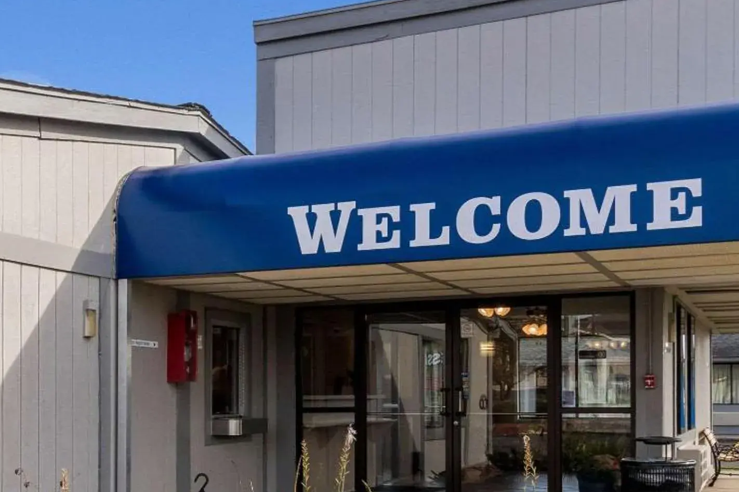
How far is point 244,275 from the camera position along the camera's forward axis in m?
8.56

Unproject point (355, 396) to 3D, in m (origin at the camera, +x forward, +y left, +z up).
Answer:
(11.34, 0.17, -1.83)

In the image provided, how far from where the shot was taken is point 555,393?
34.4 feet

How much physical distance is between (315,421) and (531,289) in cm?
312

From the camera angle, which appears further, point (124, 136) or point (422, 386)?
point (422, 386)

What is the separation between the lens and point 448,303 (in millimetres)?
10982

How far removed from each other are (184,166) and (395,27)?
5399 mm

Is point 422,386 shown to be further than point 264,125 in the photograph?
No

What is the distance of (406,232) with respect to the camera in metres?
7.67

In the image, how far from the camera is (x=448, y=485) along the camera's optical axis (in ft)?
35.6

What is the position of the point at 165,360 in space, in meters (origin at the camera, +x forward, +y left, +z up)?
(9.20, 2.04, -1.14)

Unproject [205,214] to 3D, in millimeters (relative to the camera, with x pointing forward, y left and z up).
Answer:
(8255, 1446, 277)

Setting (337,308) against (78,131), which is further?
(337,308)

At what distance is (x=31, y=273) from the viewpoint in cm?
748

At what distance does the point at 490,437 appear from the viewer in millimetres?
10765

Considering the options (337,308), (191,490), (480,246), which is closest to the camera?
(480,246)

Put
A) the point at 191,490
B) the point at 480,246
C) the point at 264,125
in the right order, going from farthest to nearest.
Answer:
the point at 264,125 > the point at 191,490 > the point at 480,246

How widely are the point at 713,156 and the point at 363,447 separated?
5.91m

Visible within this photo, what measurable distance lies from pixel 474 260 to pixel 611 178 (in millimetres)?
1401

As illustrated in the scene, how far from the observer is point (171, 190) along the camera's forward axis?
840 cm

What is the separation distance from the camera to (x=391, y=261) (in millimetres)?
7783

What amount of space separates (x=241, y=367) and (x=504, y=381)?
3.03 meters

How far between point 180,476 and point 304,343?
2684mm
